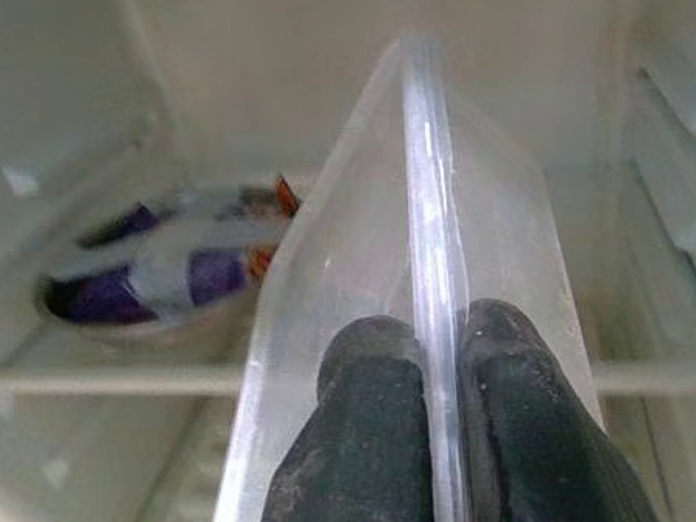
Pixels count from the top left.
The segment joining the surface at <509, 349> and the surface at <259, 451> has a length of 10.1 centimeters.
The camera's distance to the surface at <509, 349> comes out to 7.5 centimeters.
Measured from the camera, the surface at <105, 250> sits behind the surface at <682, 162> by 7.0 centimeters.
The range from the camera to the surface at <667, 24> is 34.2 centimeters.
Of the surface at <140, 28> and the surface at <268, 208>, the one nearer the lens is the surface at <268, 208>.
